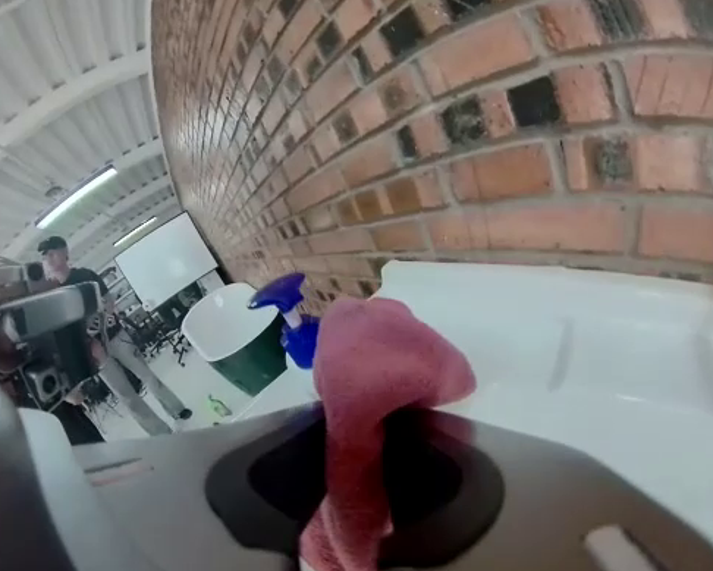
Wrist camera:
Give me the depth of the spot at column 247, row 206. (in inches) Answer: 31.4 inches or so.
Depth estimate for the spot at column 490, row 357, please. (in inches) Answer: It's roughly 8.0 inches from the lens.
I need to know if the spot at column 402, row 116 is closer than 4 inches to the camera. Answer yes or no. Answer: no
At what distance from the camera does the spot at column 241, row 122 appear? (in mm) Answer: Roughly 479 millimeters from the viewpoint.
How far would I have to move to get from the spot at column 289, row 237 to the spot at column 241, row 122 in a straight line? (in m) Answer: roughly 0.356 meters
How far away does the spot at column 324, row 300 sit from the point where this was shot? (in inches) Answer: Somewhere near 30.0 inches.
